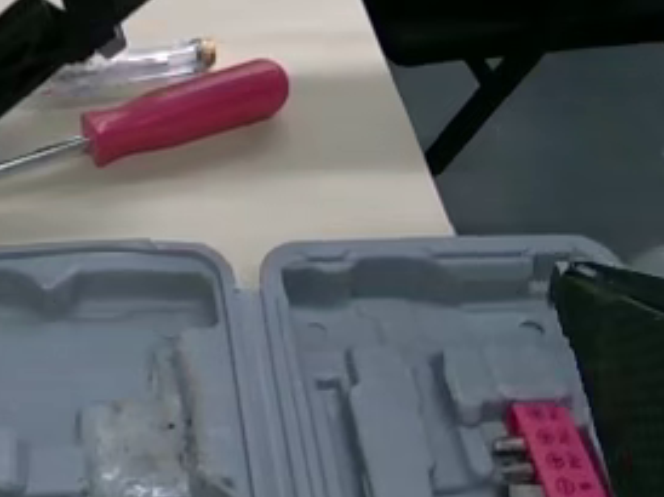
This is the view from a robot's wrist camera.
How far does the camera sit from the pink-handled screwdriver at pixel (x=182, y=110)?
a: 8.1 cm b: 17.3 cm c: 78.5 cm d: 36.8 cm
d

Guess how far the point at (x=541, y=23) is from the lens.
a: 52.3 cm b: 100.9 cm
b

Taking the point at (x=64, y=350) as the reference, how far behind it is the point at (x=98, y=175) in depth?
a: 6.5 cm b: 10.3 cm
a

Looking at this photo, what's the depth of the point at (x=221, y=442)?
a: 27.1 cm b: 57.4 cm c: 12.8 cm
a

